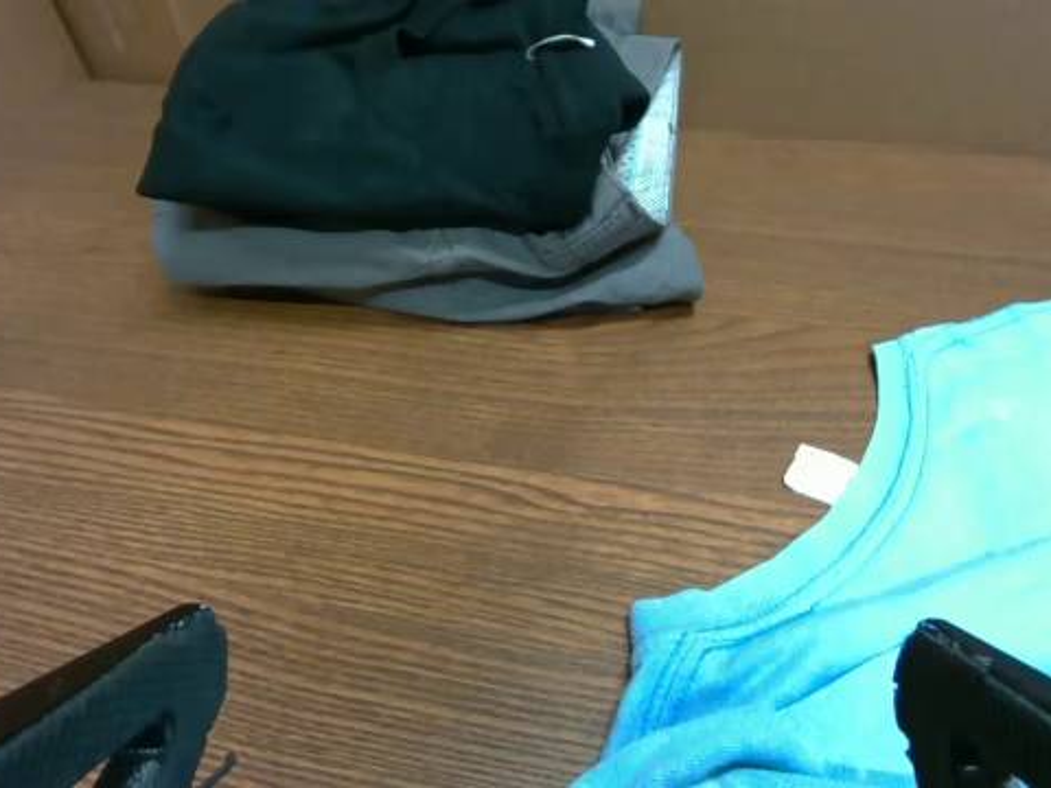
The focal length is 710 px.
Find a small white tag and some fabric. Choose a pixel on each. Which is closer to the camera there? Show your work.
Small white tag: at (819, 473), depth ~ 28.2 cm
Fabric: at (362, 112), depth ~ 32.4 cm
Compare the depths: 28.2 < 32.4
Closer: small white tag
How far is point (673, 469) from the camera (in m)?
0.282
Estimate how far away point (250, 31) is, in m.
0.358
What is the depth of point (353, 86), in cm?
33.8
